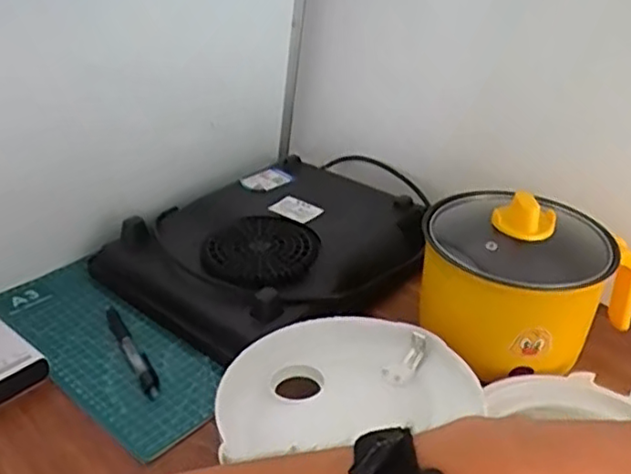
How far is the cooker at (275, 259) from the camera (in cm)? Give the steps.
Opposite edges: (135, 307), (413, 200)
Physical size parallel to the image plane ≈ 33.5 cm
Apparent size = √((413 - 135)² + (307 - 200)²) = 298 px
Focal length ≈ 650 px
Distance from the camera = focal length · physical size / apparent size = 650 · 33.5 / 298 = 73.1 cm
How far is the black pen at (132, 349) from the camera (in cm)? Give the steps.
Opposite edges: (109, 306), (156, 395)
Physical size parallel to the image plane ≈ 9.6 cm
Apparent size = √((156 - 109)² + (395 - 306)²) = 101 px
Distance from the camera = focal length · physical size / apparent size = 650 · 9.6 / 101 = 61.8 cm
